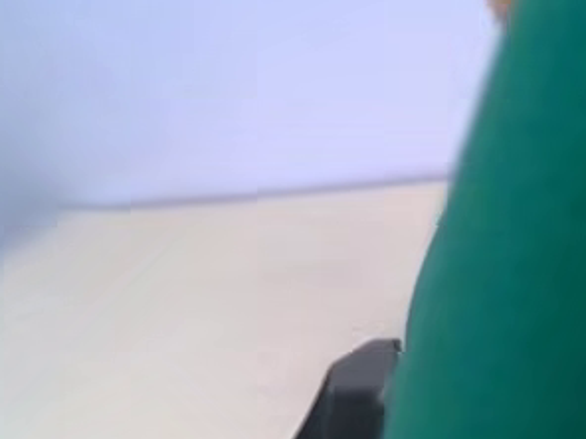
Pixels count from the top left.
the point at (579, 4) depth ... 4.8 centimetres.
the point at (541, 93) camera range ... 5.0 centimetres.
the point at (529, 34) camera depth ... 5.2 centimetres.
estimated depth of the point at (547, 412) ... 4.6 centimetres.
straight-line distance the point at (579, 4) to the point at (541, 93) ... 0.6 centimetres.
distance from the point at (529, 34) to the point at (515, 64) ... 0.2 centimetres.
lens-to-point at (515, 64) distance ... 5.3 centimetres.
